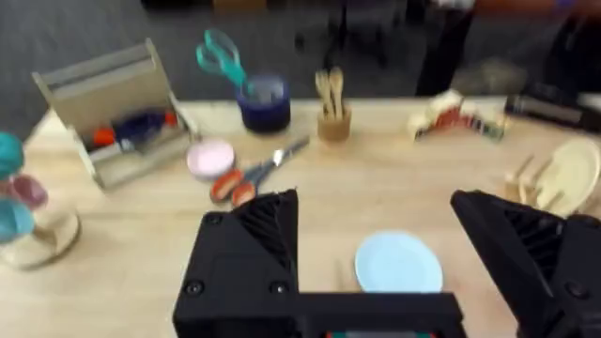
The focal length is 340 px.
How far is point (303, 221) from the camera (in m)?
0.518
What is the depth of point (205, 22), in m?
2.863
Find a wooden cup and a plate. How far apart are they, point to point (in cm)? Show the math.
Wooden cup: at (332, 127), depth ≈ 59.8 cm
Plate: at (397, 266), depth ≈ 46.7 cm
Gap in the image plane ≈ 22.0 cm
Depth gap = 59.8 - 46.7 = 13.1 cm
Total distance = √(gap in the image plane² + depth gap²) = √(22.0² + 13.1²) = 25.6 cm
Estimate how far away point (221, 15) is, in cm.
295.0
